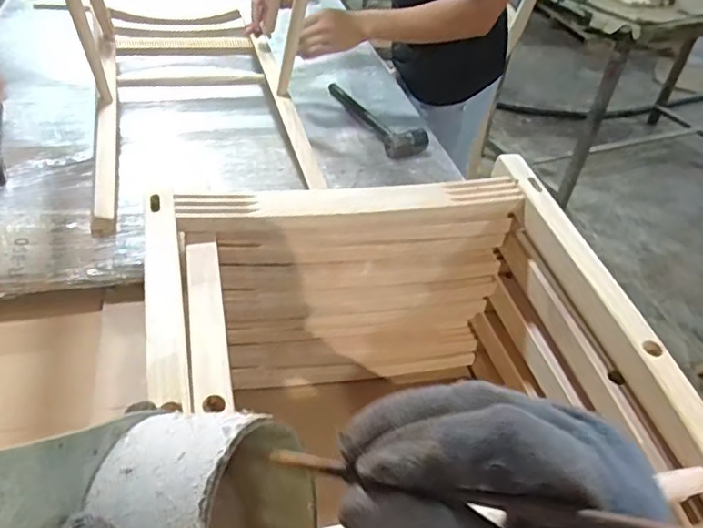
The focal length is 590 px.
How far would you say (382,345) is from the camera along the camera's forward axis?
0.826 metres

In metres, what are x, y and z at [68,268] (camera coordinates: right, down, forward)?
(-0.435, 0.006, 0.901)

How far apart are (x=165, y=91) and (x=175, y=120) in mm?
198

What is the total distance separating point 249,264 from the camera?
2.283ft

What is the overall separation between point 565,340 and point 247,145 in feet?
2.579

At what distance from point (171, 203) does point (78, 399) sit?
362mm

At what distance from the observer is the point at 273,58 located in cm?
131.8

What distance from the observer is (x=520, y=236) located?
0.730m

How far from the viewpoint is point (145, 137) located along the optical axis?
3.954 feet

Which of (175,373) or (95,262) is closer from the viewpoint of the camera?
(175,373)

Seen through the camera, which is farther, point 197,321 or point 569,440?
point 197,321

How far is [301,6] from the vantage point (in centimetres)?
108.6

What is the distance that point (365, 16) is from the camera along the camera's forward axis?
3.974 feet

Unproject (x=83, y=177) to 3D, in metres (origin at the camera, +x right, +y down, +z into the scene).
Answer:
(-0.481, -0.156, 1.052)

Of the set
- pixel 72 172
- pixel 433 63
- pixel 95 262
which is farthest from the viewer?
pixel 433 63

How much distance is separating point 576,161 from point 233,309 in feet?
6.797

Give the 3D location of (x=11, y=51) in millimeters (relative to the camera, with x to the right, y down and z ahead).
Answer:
(-889, -555, 1528)

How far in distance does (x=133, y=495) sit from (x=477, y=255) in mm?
662

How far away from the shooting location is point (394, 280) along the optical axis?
759 mm

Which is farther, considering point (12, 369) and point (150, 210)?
point (12, 369)

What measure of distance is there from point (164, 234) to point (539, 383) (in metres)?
0.459

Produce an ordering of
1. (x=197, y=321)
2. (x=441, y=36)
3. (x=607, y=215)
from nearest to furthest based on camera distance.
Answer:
(x=197, y=321) < (x=441, y=36) < (x=607, y=215)

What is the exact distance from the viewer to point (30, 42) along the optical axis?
1545 millimetres
